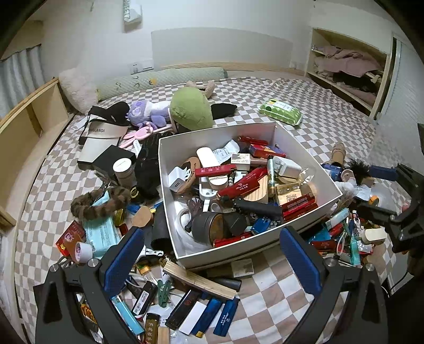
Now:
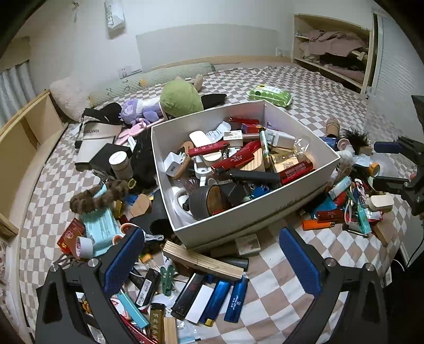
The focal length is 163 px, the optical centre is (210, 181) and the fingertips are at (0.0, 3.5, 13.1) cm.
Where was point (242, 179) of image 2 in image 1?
[245, 210]
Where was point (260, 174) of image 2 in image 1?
[263, 206]
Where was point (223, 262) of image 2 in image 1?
[217, 284]
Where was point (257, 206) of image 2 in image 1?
[256, 240]
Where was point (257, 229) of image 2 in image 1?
[253, 254]
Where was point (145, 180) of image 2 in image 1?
[148, 192]
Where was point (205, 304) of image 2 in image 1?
[197, 318]
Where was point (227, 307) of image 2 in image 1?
[217, 322]
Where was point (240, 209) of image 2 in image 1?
[240, 243]
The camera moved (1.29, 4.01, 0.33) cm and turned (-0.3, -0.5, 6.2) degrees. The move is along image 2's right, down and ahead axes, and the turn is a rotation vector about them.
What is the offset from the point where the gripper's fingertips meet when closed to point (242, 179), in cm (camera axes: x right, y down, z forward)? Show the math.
Same point in image 1: (245, 210)
Lens distortion: small
Corrected for the turn = (245, 210) rotated by (0.3, 0.5, -6.2) degrees = (249, 205)
Disparity in y = 205 − 179 = 26 px
Pixels from centre = 205 − 181 = 24 px
Depth = (focal length × move down − pixels from centre × move ahead) / disparity = (163 × 4.01 − 24 × 0.33) / 26 = (653.63 − 7.92) / 26 = 645.71 / 26 = 24.8 cm
Right of the camera = (x − centre x) × depth / focal length = (242 − 210) × 24.8 / 163 = 4.9 cm
Down from the camera = (y − centre y) × depth / focal length = (179 − 181) × 24.8 / 163 = -0.3 cm
From the fingertips = (right, down, depth) − fingertips = (4.9, -0.3, 24.8) − (0.0, 3.5, 13.1) = (4.9, -3.8, 11.7) cm
Between the fingers? no
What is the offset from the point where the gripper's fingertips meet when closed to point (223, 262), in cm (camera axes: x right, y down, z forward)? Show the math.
Same point in image 1: (217, 284)
Lens distortion: too large to triangulate
Depth ≈ 21.9 cm
Right of the camera ≈ 1.9 cm
Down from the camera ≈ 12.1 cm
From the fingertips = (right, down, depth) − fingertips = (1.9, 12.1, 21.9) − (0.0, 3.5, 13.1) = (1.9, 8.6, 8.8) cm
Between the fingers? no
